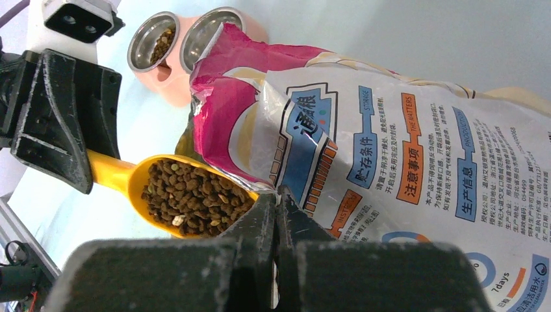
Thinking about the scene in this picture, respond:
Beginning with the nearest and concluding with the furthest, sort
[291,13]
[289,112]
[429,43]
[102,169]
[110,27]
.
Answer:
[289,112], [102,169], [110,27], [429,43], [291,13]

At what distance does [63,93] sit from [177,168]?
0.436ft

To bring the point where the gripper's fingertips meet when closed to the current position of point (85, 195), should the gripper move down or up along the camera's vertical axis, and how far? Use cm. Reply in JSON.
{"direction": "down", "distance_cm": 6.3}

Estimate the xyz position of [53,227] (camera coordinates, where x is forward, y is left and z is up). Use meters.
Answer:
(0.590, 0.479, -0.151)

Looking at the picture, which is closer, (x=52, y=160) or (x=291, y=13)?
(x=52, y=160)

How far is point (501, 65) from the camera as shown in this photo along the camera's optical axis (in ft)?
1.056

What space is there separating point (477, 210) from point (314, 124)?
0.093 meters

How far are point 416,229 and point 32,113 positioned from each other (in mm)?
308

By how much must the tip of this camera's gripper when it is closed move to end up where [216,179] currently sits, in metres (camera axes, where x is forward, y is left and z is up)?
(0.050, 0.043, 0.002)

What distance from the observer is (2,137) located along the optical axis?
0.239 m

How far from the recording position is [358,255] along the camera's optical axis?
0.109ft

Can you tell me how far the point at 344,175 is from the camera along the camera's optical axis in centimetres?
13.3

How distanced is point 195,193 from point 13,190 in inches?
32.64

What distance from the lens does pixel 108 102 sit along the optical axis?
0.276 m

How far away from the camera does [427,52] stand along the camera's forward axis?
0.363 meters

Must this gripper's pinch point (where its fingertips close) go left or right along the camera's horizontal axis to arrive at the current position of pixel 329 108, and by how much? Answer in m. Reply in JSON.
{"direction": "right", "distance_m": 0.026}

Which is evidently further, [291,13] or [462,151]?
[291,13]

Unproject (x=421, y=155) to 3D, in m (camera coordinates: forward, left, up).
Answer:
(0.139, -0.072, 0.001)

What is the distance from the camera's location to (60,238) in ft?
1.870

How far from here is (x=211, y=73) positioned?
13.8 cm

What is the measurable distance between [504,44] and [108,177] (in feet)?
1.465

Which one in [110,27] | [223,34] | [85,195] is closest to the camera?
[223,34]

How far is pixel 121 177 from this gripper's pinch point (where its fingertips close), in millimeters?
144

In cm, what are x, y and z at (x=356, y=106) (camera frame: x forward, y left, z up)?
(14.1, -4.0, 2.5)

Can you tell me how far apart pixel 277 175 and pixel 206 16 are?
0.457 meters

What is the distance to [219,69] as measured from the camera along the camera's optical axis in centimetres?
14.2

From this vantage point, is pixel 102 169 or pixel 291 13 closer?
pixel 102 169
